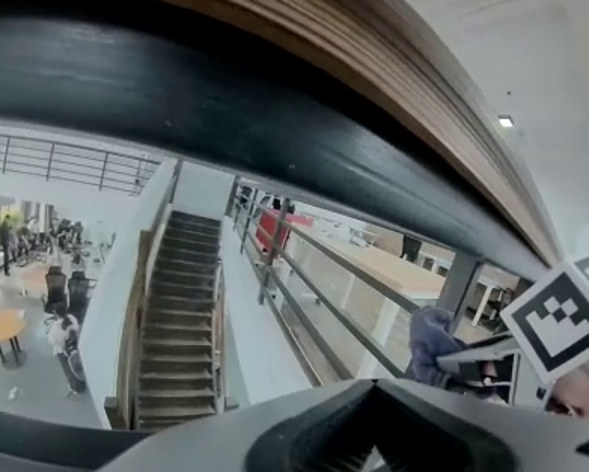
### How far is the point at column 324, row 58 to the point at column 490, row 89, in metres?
3.85

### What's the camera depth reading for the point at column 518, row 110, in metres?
2.10

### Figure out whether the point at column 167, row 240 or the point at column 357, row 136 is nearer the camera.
point at column 357, row 136

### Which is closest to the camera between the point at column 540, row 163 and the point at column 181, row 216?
point at column 540, row 163

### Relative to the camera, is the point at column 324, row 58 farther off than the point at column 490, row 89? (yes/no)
No

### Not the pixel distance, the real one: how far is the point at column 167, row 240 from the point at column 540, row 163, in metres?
7.40

